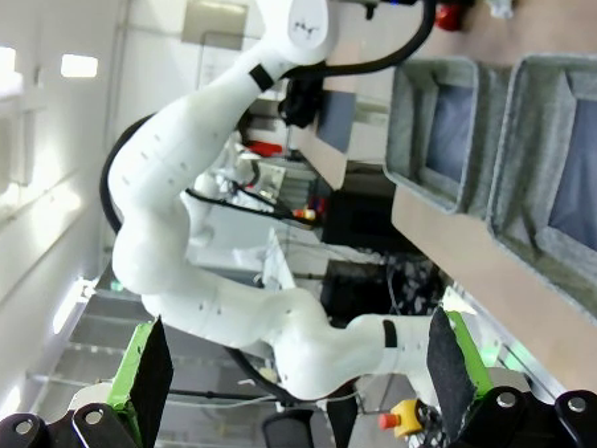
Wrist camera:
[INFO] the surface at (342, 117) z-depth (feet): 6.3
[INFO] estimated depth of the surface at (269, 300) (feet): 2.8
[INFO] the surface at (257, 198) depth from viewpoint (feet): 7.3
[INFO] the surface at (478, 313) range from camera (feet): 3.0
